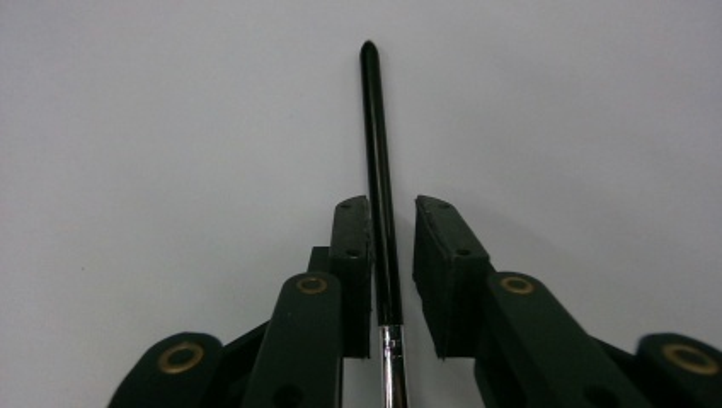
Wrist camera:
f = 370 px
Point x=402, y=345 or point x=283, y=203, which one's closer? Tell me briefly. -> Point x=402, y=345 is closer to the camera.
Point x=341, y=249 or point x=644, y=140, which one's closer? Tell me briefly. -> Point x=341, y=249 is closer to the camera.
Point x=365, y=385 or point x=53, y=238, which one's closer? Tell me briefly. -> Point x=365, y=385 is closer to the camera.
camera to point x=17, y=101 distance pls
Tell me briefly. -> I'd estimate 0.142 m.
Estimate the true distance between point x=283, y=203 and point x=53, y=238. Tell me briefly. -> About 0.079 m apart.
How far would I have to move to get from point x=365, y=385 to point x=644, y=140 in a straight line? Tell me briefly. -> approx 0.121 m
